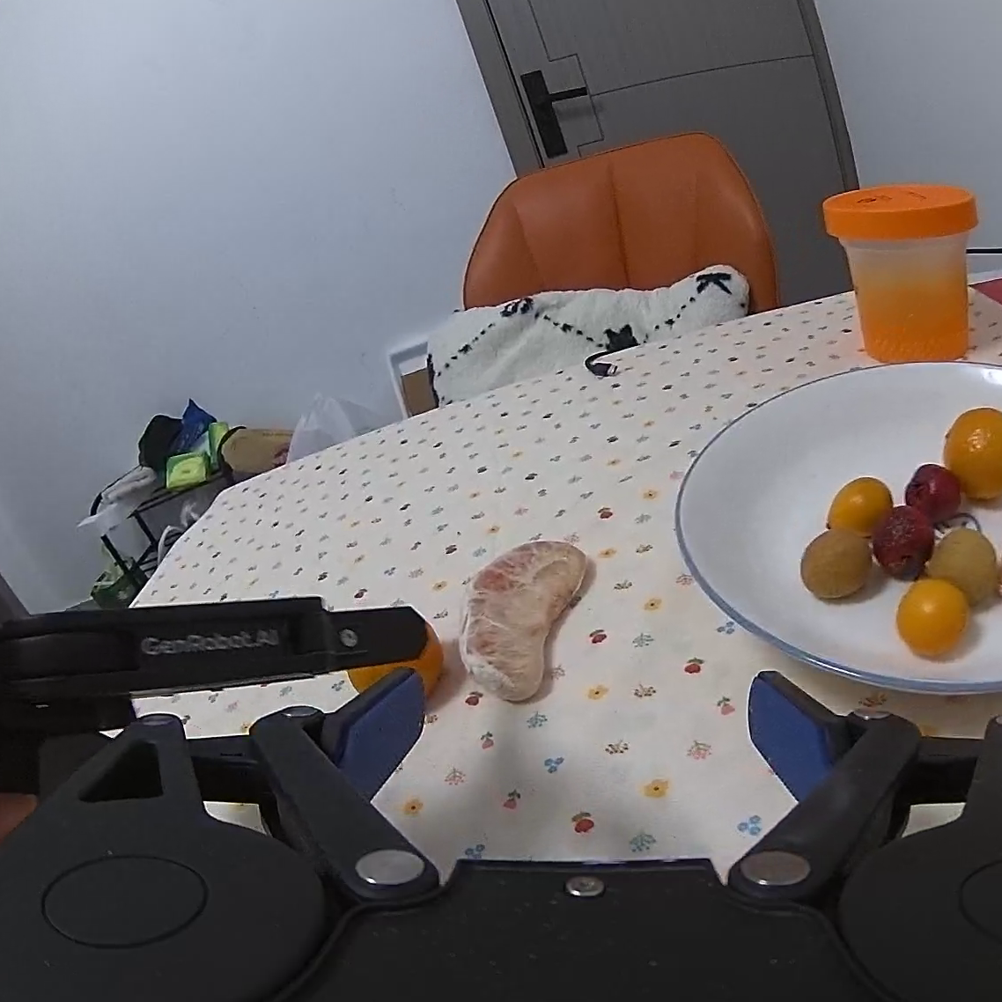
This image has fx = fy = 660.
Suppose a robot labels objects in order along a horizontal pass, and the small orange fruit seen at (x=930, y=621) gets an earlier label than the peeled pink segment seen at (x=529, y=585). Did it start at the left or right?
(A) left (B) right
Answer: (B)
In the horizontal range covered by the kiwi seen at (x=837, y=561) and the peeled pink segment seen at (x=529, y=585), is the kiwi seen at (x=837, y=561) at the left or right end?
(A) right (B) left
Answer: (A)
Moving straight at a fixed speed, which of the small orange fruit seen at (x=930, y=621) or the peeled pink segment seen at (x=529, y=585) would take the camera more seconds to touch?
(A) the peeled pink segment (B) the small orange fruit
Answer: (A)
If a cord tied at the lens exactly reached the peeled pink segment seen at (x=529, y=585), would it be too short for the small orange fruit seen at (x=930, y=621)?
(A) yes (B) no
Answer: (B)
